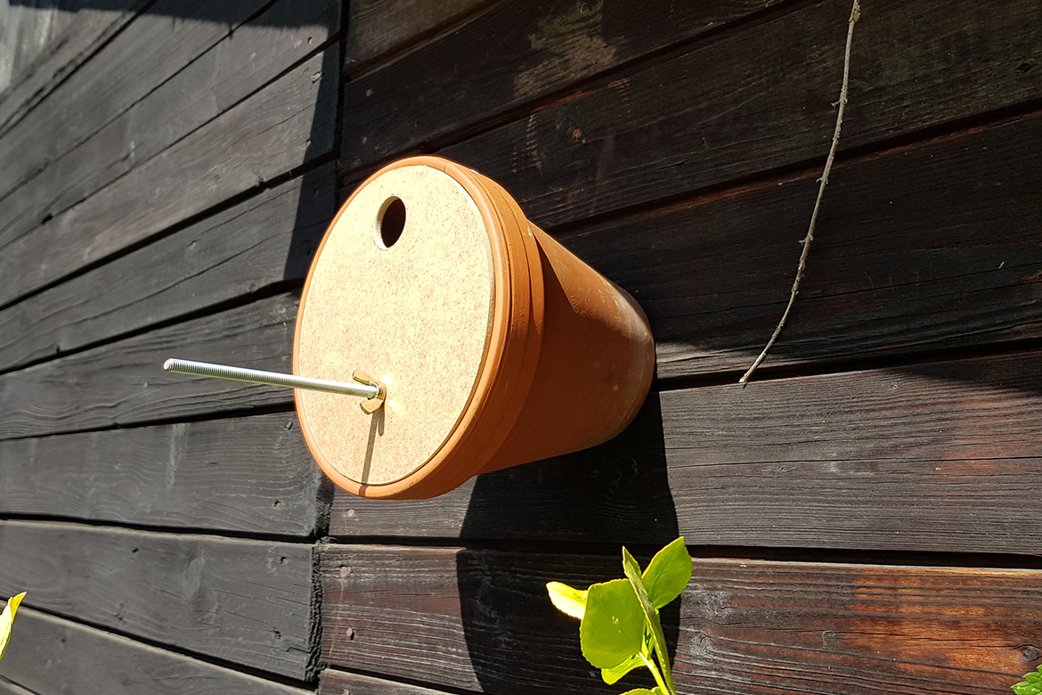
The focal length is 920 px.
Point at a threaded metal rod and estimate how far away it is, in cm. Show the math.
Position in the image: (269, 377)
Edges: (163, 363), (378, 392)
Apparent size = sqrt((378 - 163)^2 + (392 - 363)^2) = 217 px
Real size ≈ 11.3 cm
Distance = focal length * real size / apparent size = 920 * 11.3 / 217 = 47.9 cm
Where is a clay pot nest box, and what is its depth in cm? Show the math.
Position in the image: (454, 339)
Edges: (171, 361), (650, 361)
Apparent size = 650 - 171 = 479 px
Real size ≈ 26.8 cm
Distance = focal length * real size / apparent size = 920 * 26.8 / 479 = 51.5 cm
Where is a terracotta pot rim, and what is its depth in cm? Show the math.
Position in the image: (496, 355)
Edges: (427, 496), (506, 196)
Apparent size = sqrt((506 - 427)^2 + (496 - 196)^2) = 310 px
Real size ≈ 16.4 cm
Distance = focal length * real size / apparent size = 920 * 16.4 / 310 = 48.7 cm
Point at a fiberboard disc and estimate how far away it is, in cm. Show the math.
Position in the image: (394, 321)
Edges: (362, 484), (425, 167)
Apparent size = sqrt((425 - 362)^2 + (484 - 167)^2) = 323 px
Real size ≈ 18.0 cm
Distance = focal length * real size / apparent size = 920 * 18.0 / 323 = 51.3 cm
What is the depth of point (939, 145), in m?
0.550
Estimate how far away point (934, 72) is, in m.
0.555
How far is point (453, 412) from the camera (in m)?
0.478
